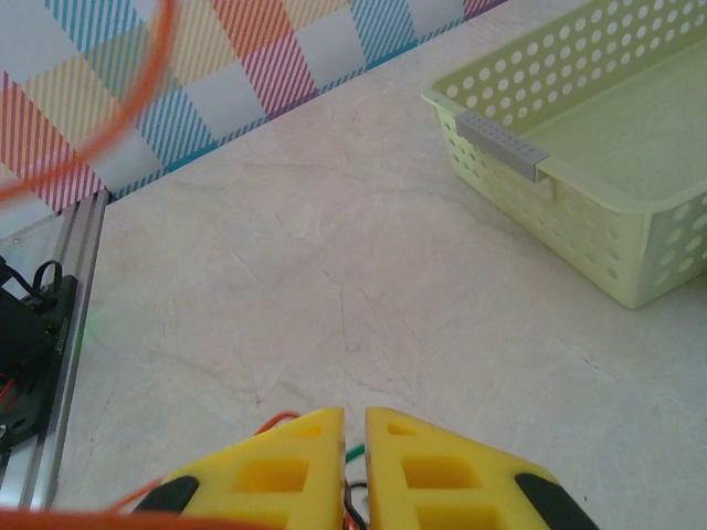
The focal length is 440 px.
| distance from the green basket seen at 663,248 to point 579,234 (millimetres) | 44 |
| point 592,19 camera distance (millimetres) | 344 |
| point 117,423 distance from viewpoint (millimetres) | 310 |
